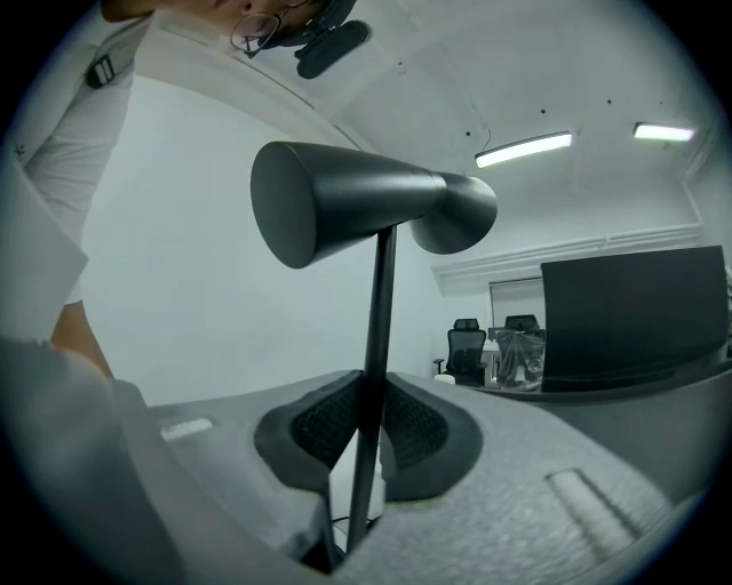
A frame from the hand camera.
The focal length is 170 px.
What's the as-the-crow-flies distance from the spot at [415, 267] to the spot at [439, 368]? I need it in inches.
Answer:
Best guess: 56.1 inches.
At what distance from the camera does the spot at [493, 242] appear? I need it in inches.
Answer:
It's roughly 101.7 inches from the lens.
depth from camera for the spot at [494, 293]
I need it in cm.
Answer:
Roughly 277.4 centimetres from the viewpoint.
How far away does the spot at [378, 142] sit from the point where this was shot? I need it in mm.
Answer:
It's roughly 2014 millimetres from the lens.
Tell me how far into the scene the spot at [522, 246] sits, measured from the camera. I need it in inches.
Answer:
Approximately 89.1 inches.
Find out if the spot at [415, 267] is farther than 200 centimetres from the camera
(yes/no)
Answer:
yes
